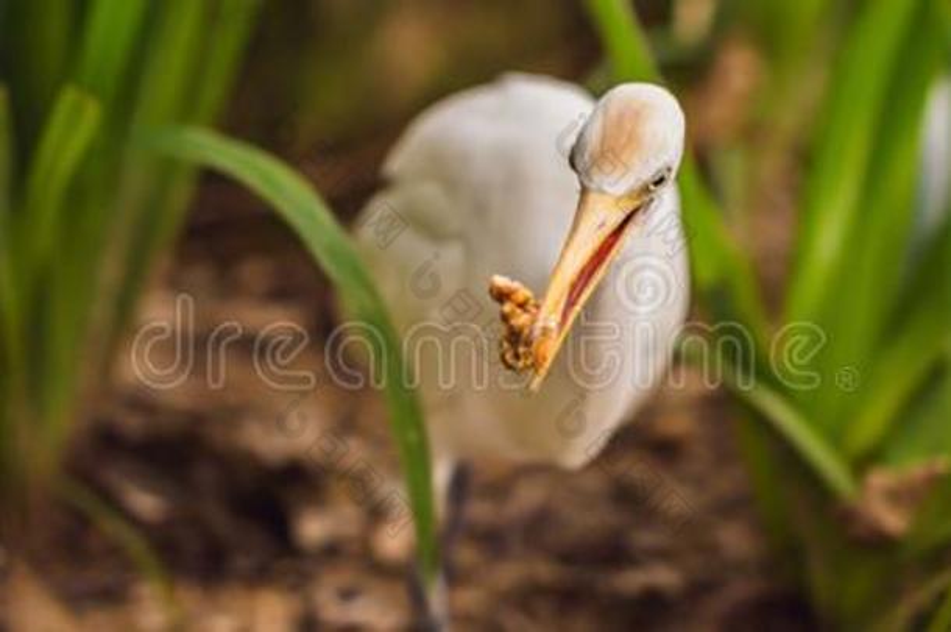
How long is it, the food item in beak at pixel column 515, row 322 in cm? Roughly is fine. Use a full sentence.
In real life, the food item in beak at pixel column 515, row 322 is about 3 cm long.
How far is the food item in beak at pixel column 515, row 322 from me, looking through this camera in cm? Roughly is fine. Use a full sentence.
The estimated depth of the food item in beak at pixel column 515, row 322 from the camera is 108 cm.
